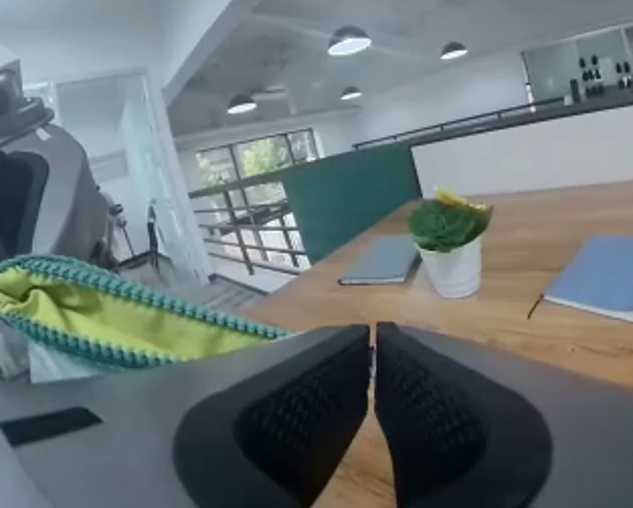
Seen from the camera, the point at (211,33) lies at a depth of 2.0 m.
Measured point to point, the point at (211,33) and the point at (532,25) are 5.2 m apart.
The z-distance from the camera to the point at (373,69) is 4.9 m.
